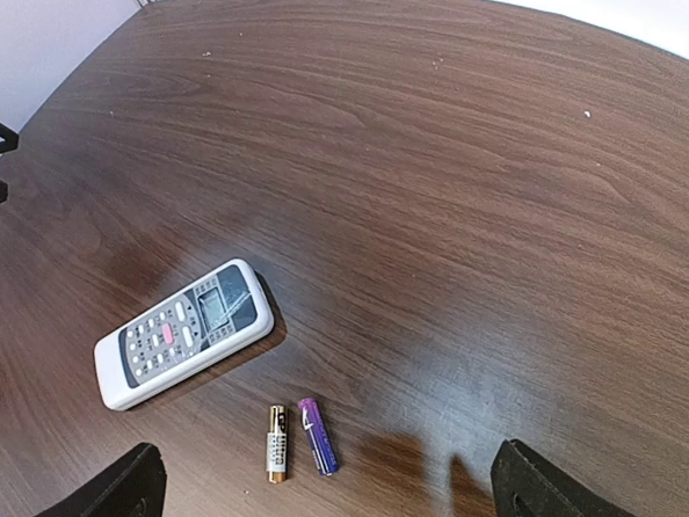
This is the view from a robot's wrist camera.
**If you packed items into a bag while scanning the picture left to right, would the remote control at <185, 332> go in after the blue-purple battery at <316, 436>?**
no

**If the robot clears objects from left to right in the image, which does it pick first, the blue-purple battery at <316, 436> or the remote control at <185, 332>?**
the remote control

